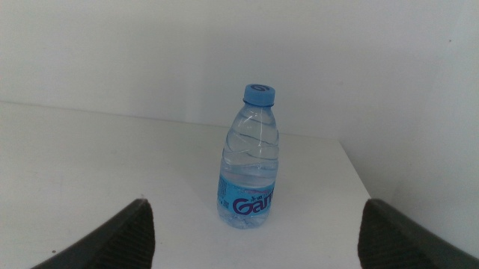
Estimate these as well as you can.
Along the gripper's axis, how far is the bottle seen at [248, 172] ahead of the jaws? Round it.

~9 inches.

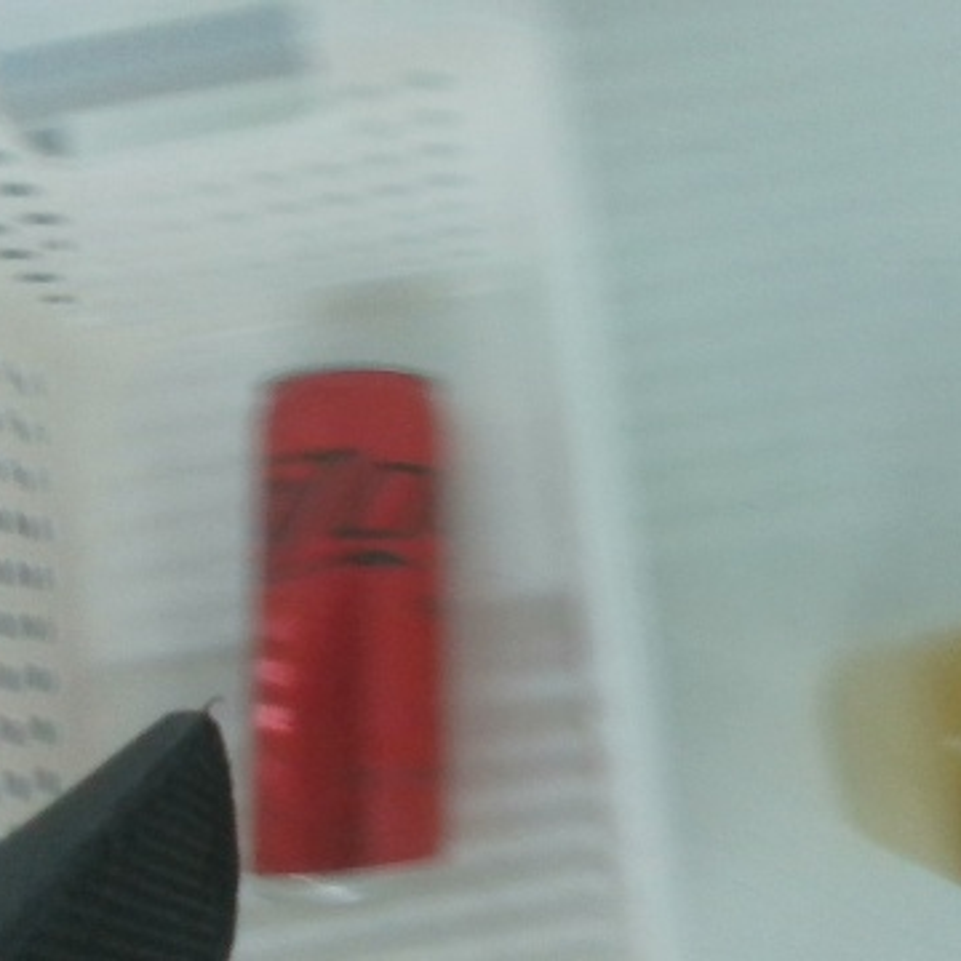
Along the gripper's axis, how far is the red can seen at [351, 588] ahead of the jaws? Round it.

~7 inches.

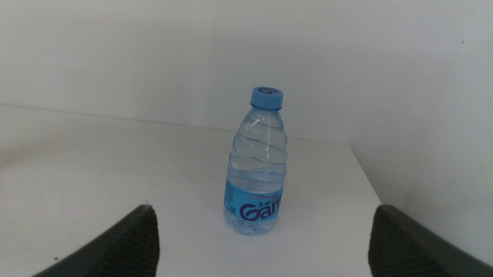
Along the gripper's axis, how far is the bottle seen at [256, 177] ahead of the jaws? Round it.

~9 inches.

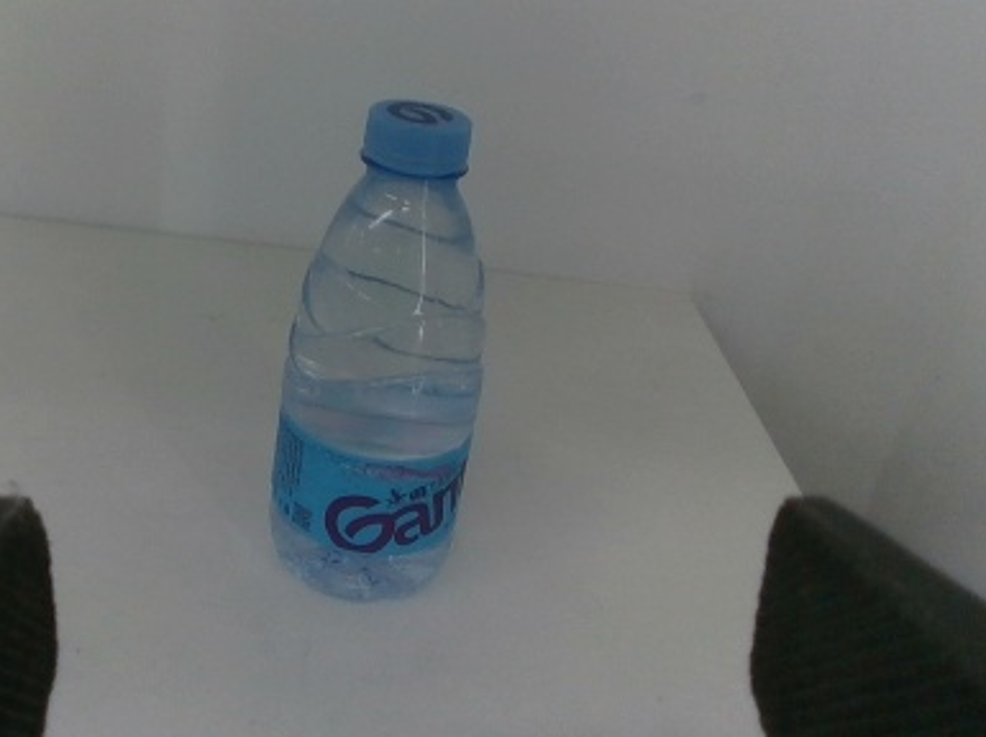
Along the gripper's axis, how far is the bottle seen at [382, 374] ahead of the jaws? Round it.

~9 inches.

